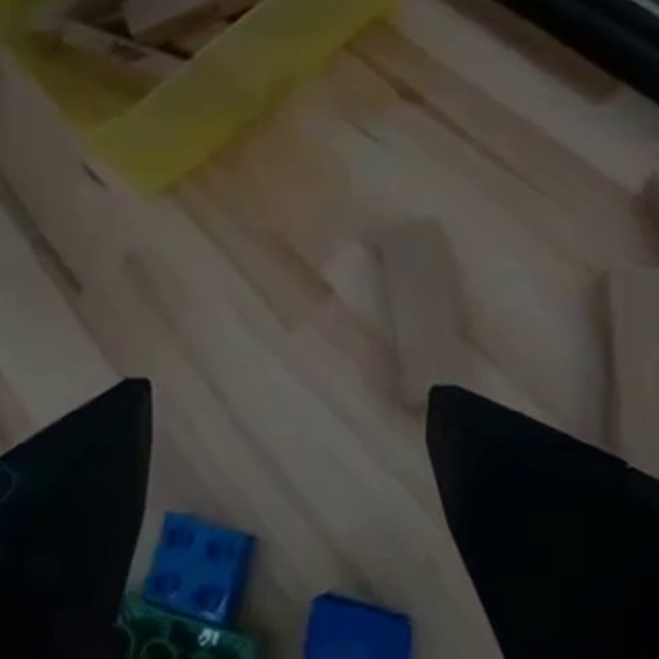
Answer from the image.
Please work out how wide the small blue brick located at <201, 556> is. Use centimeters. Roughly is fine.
3 centimeters.
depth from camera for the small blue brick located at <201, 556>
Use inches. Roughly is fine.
10 inches.
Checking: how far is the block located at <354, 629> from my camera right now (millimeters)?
212 millimeters.
